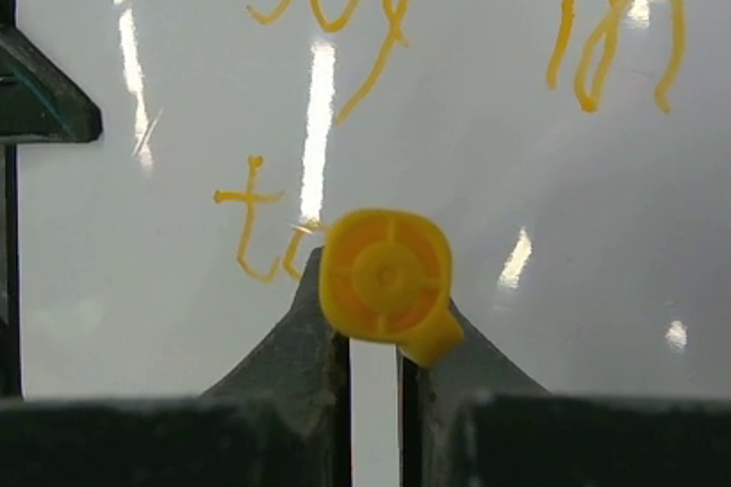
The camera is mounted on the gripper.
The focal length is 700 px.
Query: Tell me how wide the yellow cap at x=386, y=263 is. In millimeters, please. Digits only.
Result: 13
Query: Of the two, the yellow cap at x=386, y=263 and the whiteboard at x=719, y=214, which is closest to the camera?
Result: yellow cap
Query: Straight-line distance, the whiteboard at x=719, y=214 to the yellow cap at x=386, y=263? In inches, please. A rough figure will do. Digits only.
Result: 5
